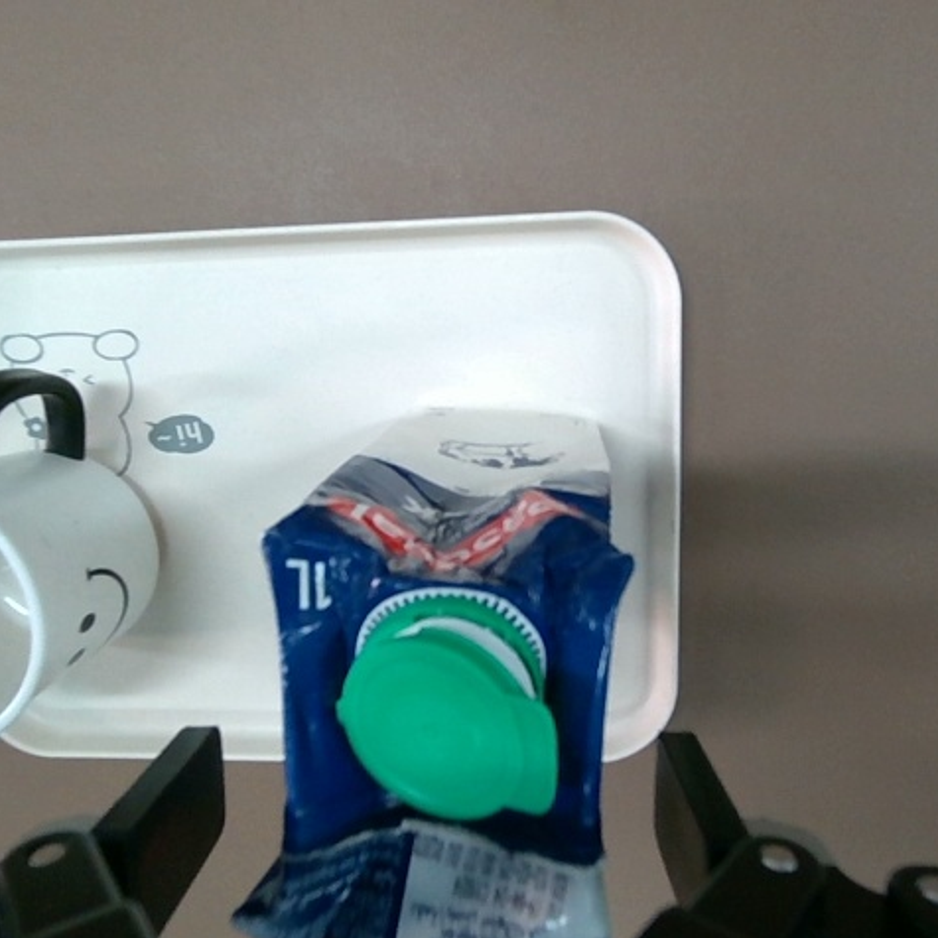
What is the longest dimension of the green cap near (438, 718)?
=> Roughly 1.5 inches at its longest.
